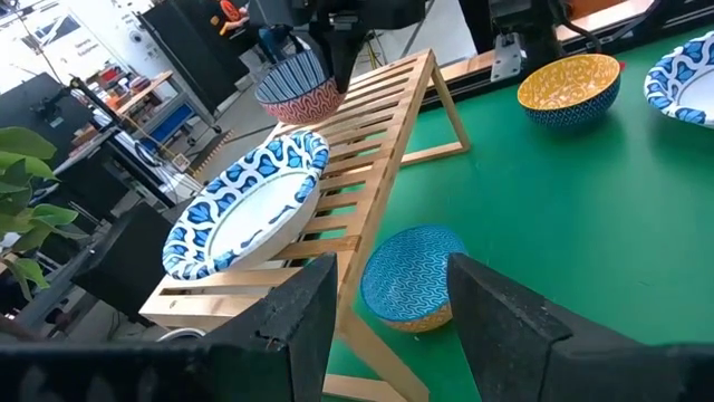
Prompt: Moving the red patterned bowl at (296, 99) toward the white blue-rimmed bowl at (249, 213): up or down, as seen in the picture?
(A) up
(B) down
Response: B

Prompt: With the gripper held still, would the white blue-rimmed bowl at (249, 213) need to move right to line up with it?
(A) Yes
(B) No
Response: A

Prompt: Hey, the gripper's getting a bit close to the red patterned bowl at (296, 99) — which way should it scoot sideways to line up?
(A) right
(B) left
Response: B

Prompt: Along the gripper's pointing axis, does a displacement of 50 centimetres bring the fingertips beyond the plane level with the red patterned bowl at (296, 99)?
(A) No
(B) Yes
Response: B

